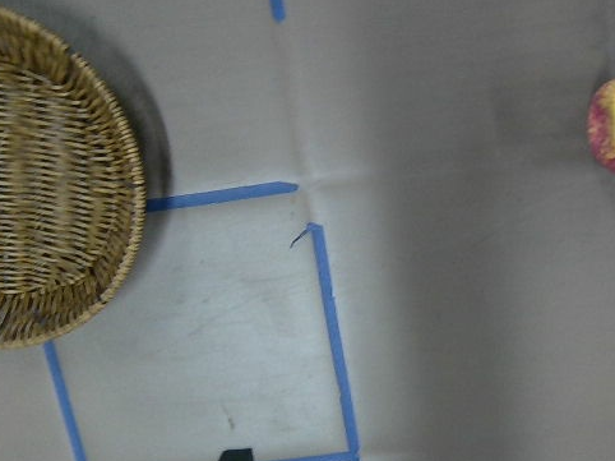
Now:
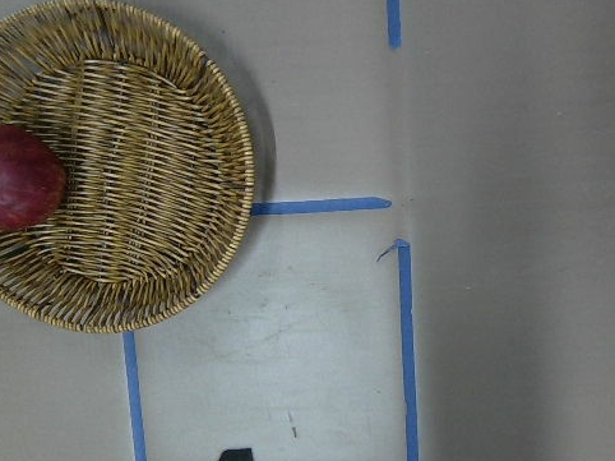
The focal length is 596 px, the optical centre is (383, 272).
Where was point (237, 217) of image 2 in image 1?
[132, 218]
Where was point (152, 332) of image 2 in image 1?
[72, 339]
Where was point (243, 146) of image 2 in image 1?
[125, 143]
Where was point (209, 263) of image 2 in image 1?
[113, 266]
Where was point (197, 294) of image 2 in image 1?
[102, 300]
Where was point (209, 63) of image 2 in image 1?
[75, 56]
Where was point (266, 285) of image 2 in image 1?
[180, 281]
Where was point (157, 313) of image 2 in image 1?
[66, 322]
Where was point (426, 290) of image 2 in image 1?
[345, 272]
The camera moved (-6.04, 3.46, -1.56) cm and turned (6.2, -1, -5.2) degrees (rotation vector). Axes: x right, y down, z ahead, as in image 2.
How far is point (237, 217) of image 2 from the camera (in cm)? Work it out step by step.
Match in image 1: (132, 218)
Lens distortion: small
Without the rotation = (132, 218) rotated by (-6.2, 1, 5.2) degrees = (149, 261)
Parallax in x = 149 − 237 = -88 px
Pixels from centre = 149 − 383 = -234 px
Depth = (focal length × move right − pixels from centre × move ahead) / parallax = (596 × (-6.04) − (-234) × (-1.56)) / (-88) = (-3599.84 − 365.04) / (-88) = -3964.88 / (-88) = 45.1 cm
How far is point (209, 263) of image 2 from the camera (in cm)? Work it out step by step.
Match in image 1: (113, 266)
Lens distortion: small
Without the rotation = (113, 266) rotated by (-6.2, 1, 5.2) degrees = (123, 306)
Parallax in x = 123 − 209 = -86 px
Pixels from centre = 123 − 383 = -260 px
Depth = (focal length × move right − pixels from centre × move ahead) / parallax = (596 × (-6.04) − (-260) × (-1.56)) / (-86) = (-3599.84 − 405.6) / (-86) = -4005.44 / (-86) = 46.6 cm
